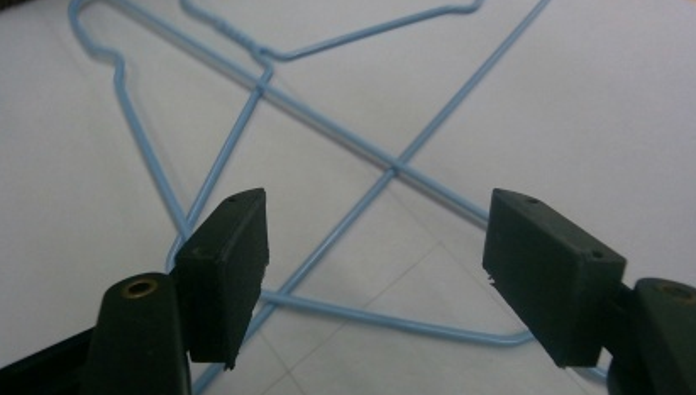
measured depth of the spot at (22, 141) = 19 centimetres
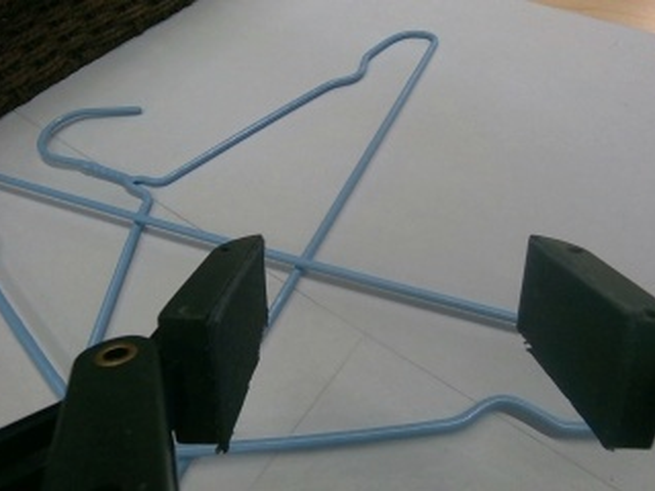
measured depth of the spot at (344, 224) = 23 centimetres
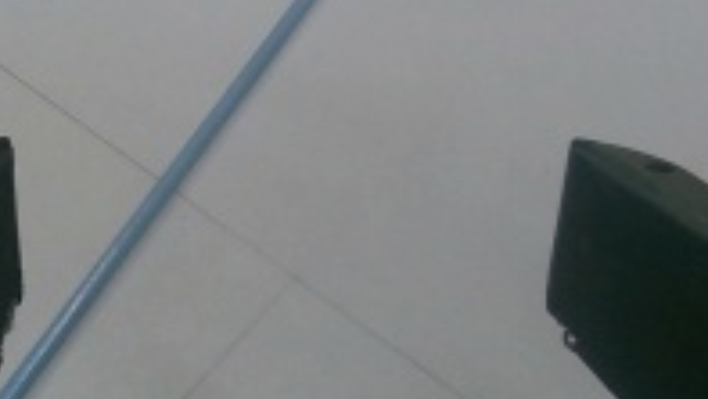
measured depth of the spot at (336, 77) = 23 centimetres
